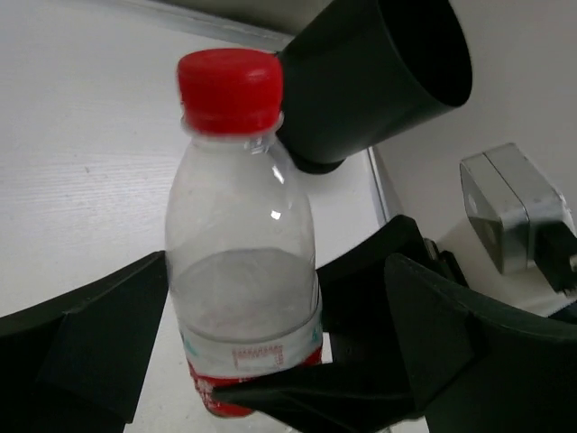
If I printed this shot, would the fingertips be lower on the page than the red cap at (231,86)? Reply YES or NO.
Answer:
YES
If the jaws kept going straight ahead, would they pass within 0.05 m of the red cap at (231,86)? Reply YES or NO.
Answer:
NO
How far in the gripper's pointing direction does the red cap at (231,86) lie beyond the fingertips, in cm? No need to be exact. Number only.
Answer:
2
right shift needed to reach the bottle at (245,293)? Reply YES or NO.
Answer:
NO
